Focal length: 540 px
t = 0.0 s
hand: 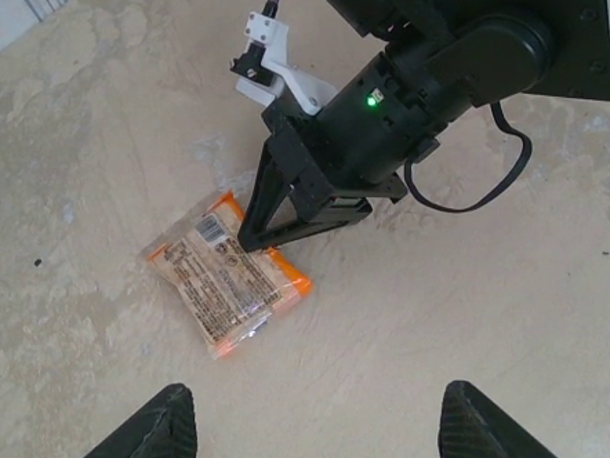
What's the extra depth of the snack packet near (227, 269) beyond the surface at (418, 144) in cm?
6.3 cm.
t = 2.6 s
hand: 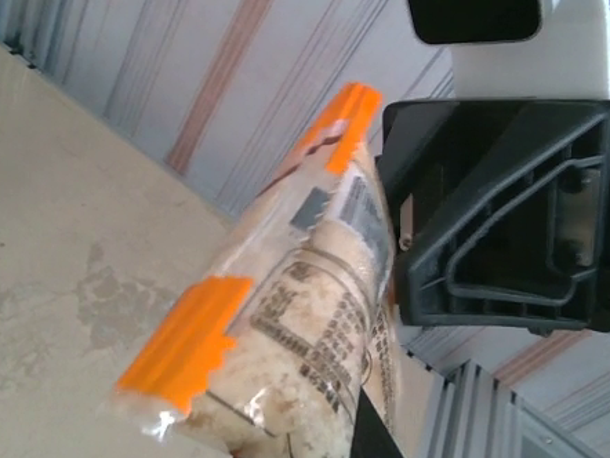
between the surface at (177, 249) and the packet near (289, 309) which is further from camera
The surface at (177, 249).
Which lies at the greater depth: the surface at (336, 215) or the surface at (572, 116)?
The surface at (572, 116).
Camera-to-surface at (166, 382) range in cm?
6.7 cm.
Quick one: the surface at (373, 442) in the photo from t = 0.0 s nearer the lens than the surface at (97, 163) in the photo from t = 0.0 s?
Yes.
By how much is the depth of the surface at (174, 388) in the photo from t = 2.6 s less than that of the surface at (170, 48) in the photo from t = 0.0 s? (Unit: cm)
37.8 cm.
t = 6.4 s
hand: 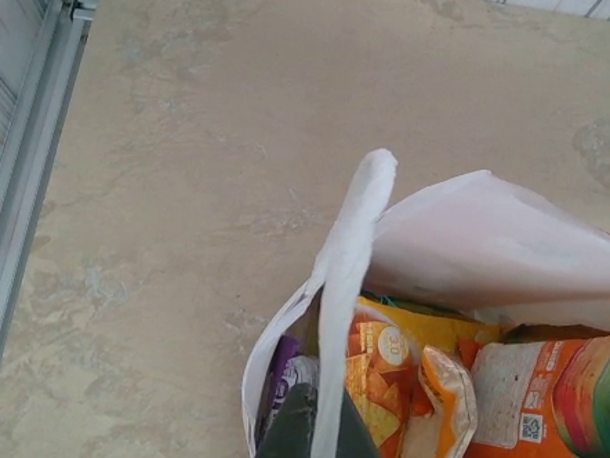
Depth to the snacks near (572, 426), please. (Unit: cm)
22.4 cm.
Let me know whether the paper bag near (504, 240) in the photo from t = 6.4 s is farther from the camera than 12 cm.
Yes.
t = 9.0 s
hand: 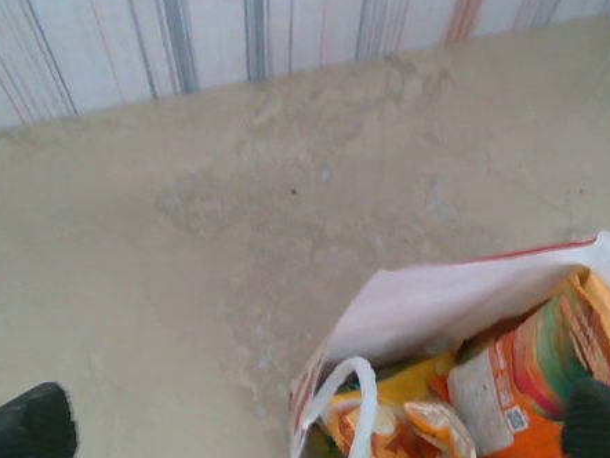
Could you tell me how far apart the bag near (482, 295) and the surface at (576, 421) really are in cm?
21.1 cm.
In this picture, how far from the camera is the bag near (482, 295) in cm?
29.4 cm.
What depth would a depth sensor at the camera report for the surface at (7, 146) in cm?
57.2 cm.
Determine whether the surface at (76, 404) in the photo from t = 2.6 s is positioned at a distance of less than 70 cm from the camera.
Yes.
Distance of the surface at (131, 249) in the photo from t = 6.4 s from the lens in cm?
42.1 cm.
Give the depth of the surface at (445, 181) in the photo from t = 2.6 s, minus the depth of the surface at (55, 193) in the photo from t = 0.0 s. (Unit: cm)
-23.8 cm.
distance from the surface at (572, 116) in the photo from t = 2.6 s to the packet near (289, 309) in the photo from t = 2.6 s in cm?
10.4 cm.
